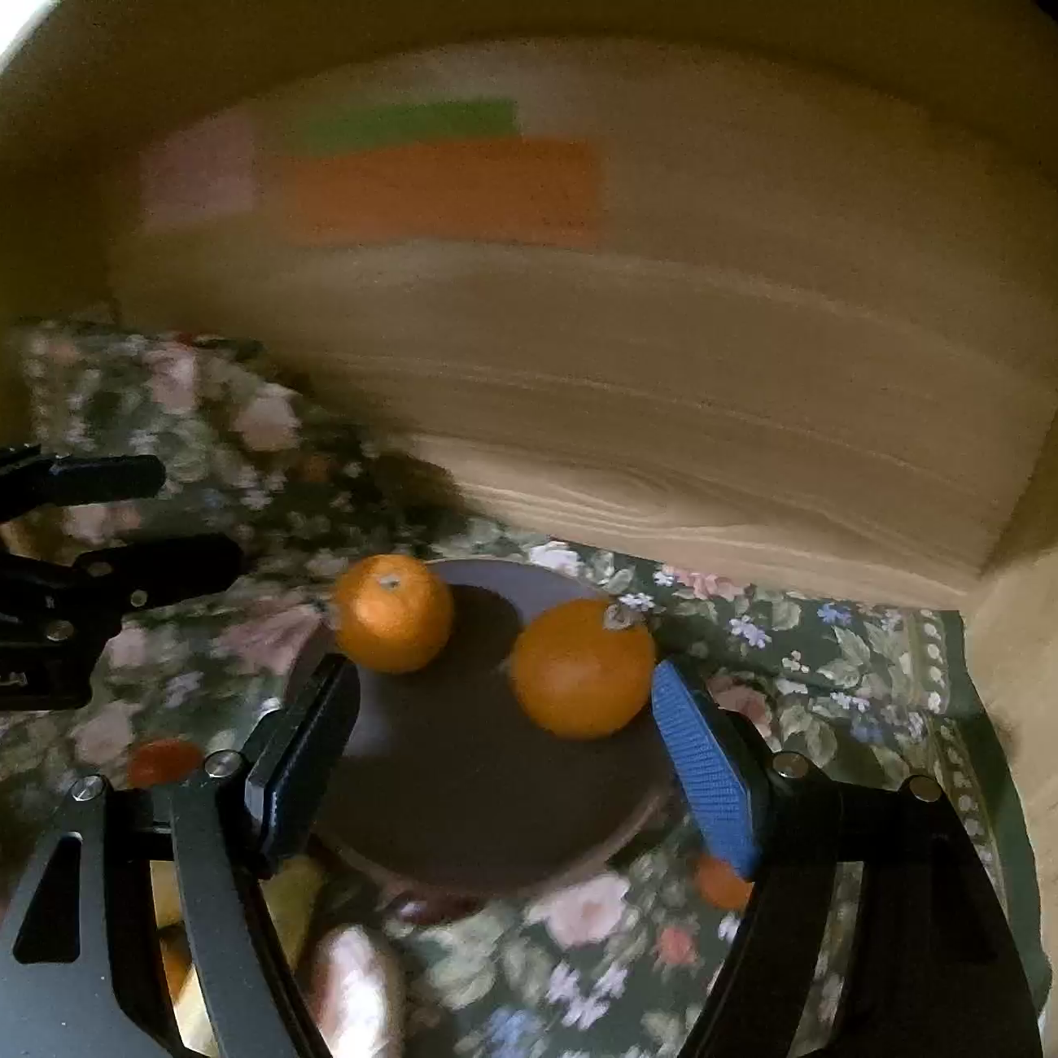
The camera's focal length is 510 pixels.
To get the large orange @ x=583, y=662 sliding toward the small orange @ x=393, y=608, which side of it do I hit, left or right, camera view? right
To crop this photo so the small orange @ x=393, y=608 is cut out but the large orange @ x=583, y=662 stays in, which side should be trimmed: left or right? left
